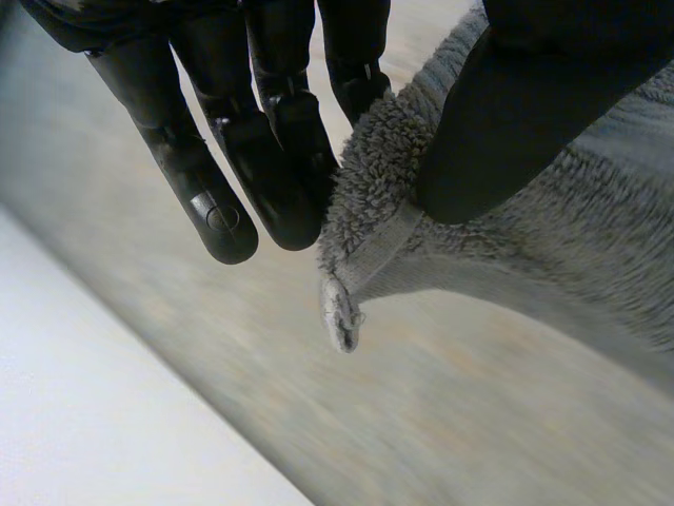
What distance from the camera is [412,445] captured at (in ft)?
1.65

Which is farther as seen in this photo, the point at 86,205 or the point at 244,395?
the point at 86,205

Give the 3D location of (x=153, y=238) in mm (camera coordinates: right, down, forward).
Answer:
(-338, -33, 754)

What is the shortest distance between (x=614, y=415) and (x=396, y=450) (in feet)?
0.80

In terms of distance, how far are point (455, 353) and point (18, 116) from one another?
1.17m

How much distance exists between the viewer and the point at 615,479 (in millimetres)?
417

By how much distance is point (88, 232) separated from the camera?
83.6 cm

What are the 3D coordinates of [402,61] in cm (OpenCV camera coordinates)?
(9.3, -27.9, 58.9)

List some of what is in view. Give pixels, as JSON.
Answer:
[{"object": "towel", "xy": [549, 242]}]

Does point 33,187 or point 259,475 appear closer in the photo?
point 259,475

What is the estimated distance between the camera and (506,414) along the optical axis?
467 mm

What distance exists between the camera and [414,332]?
0.52 meters

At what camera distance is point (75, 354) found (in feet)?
2.36

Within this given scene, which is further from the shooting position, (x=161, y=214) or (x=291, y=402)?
(x=161, y=214)

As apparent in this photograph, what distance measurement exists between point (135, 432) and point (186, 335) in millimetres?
161

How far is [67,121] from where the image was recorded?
92.5 centimetres

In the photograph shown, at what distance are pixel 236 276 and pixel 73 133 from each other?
58.0 cm

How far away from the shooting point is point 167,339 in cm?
70.4
